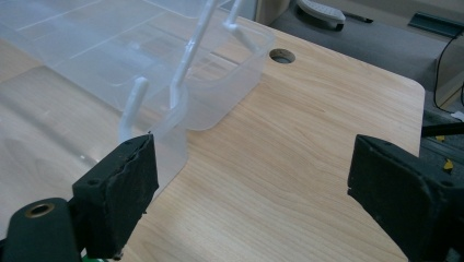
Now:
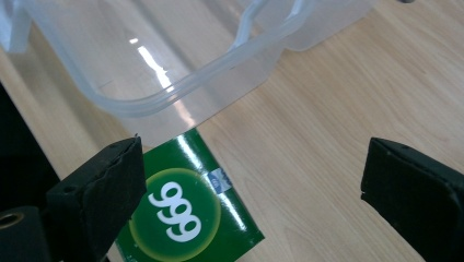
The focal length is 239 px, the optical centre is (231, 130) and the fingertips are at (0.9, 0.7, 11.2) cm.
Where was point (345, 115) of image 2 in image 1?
[268, 171]
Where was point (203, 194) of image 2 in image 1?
out of view
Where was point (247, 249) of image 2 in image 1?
out of view
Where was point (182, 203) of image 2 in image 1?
out of view
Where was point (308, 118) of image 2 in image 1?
[234, 186]
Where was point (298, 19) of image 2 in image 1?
[179, 108]
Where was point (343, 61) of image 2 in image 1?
[252, 123]
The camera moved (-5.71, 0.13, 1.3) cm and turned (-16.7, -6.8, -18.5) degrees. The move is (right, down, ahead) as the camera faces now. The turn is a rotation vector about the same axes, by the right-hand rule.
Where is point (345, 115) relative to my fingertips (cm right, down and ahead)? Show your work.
Same point in image 1: (268, 171)
Lens distortion: small
Without the rotation = (268, 171) rotated by (16.7, 6.8, 18.5) degrees = (293, 116)
Disparity in x = 293 - 345 = -52 px
Pixels from centre = 293 - 231 = 62 px
Depth = (focal length · move right - pixels from centre · move ahead) / disparity = (239 · (-5.71) - 62 · 1.3) / (-52) = (-1364.69 - 80.6) / (-52) = -1445.29 / (-52) = 27.8 cm
Right of the camera = (x - centre x) · depth / focal length = (345 - 231) · 27.8 / 239 = 13.3 cm
Down from the camera = (y - centre y) · depth / focal length = (115 - 130) · 27.8 / 239 = -1.7 cm
Offset = (right, down, depth) - fingertips = (13.3, -1.7, 27.8) - (0.9, 0.7, 11.2) = (12.4, -2.4, 16.6) cm
Between the fingers? no
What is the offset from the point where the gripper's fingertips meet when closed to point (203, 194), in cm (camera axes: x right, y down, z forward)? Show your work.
Same point in image 1: out of view, so can't triangulate
Depth by eye ≈ 14.8 cm
Right of the camera = (x - centre x) · depth / focal length = (203 - 231) · 14.8 / 239 = -1.7 cm
Down from the camera = (y - centre y) · depth / focal length = (194 - 130) · 14.8 / 239 = 4.0 cm
Offset = (right, down, depth) - fingertips = (-1.7, 4.0, 14.8) - (0.9, 0.7, 11.2) = (-2.6, 3.3, 3.6) cm
Between the fingers? no
